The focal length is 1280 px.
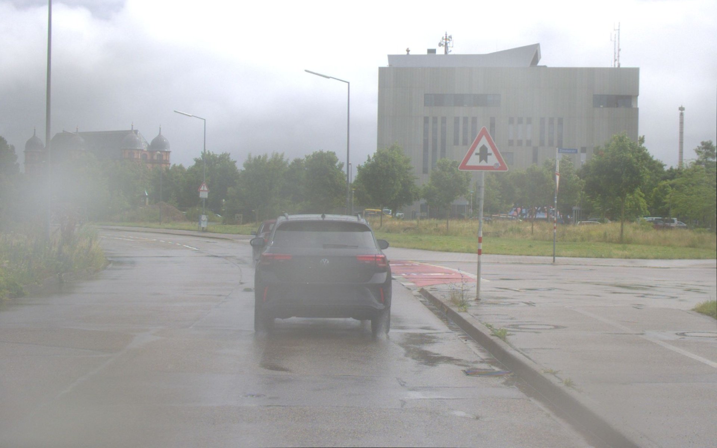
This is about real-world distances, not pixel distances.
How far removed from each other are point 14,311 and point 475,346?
10.6 metres

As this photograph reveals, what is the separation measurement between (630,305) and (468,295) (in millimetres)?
2643

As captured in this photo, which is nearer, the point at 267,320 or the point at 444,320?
the point at 267,320

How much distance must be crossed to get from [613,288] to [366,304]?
6.50m

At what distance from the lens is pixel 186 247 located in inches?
615

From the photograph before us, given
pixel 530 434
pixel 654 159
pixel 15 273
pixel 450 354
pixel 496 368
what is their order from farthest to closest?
pixel 654 159
pixel 15 273
pixel 450 354
pixel 496 368
pixel 530 434

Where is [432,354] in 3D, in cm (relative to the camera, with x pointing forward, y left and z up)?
(1552, -92, -163)

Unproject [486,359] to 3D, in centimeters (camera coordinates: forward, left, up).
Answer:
(1450, -148, -158)

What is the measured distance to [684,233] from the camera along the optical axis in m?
66.2

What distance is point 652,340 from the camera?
14.9 m

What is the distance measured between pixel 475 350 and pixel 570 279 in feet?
20.2

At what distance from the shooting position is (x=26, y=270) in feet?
82.3

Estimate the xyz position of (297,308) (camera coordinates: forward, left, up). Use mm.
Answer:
(15556, 717, -1077)

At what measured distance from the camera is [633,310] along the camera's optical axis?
1949 cm

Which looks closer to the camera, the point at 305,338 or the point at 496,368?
the point at 496,368

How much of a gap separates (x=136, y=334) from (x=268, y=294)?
1.92 metres

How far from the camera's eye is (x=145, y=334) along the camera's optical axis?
53.0 feet

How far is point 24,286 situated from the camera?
2432 centimetres

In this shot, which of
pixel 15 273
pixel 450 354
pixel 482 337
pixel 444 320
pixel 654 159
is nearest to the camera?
pixel 450 354

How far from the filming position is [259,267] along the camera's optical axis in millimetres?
15495

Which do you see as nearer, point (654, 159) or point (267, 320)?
point (267, 320)

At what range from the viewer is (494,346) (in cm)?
1515

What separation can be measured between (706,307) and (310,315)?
6.94 m
